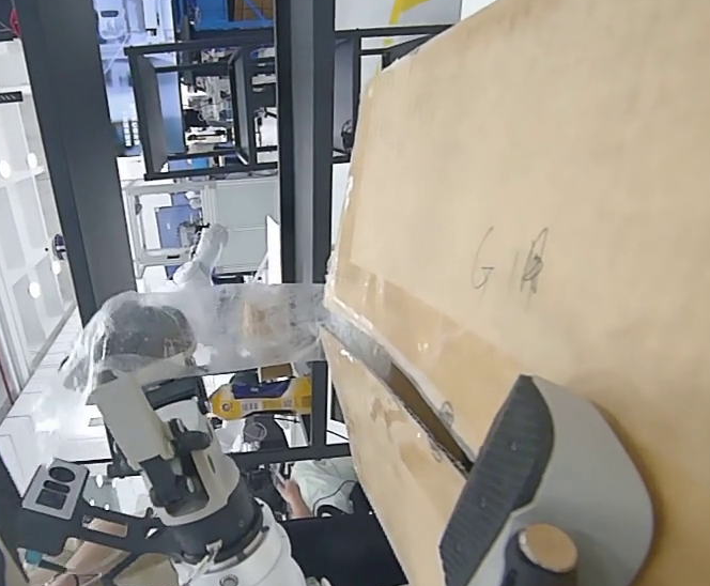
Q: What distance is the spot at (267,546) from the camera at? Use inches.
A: Roughly 11.9 inches
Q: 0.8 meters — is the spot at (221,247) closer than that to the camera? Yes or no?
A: No
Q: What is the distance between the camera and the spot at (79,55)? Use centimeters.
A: Roughly 73.4 centimeters
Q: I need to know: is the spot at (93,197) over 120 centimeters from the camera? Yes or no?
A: No
